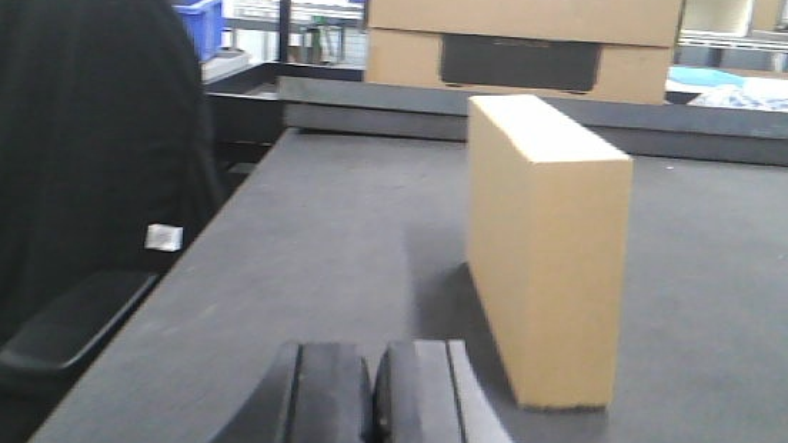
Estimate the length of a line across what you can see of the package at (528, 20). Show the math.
True size: about 46.5 cm
Opposite edges: (369, 10), (675, 30)
Size in pixels = sqrt((675 - 369)^2 + (30 - 10)^2) = 307 px
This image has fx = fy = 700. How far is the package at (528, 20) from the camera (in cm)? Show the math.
Distance = focal length * true size / size in pixels = 700 * 46.5 / 307 = 106.0 cm
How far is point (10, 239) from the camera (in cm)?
91.0
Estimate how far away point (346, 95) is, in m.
1.082
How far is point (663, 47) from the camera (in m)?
1.085
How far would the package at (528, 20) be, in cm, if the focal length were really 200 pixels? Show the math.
Distance = focal length * true size / size in pixels = 200 * 46.5 / 307 = 30.3 cm
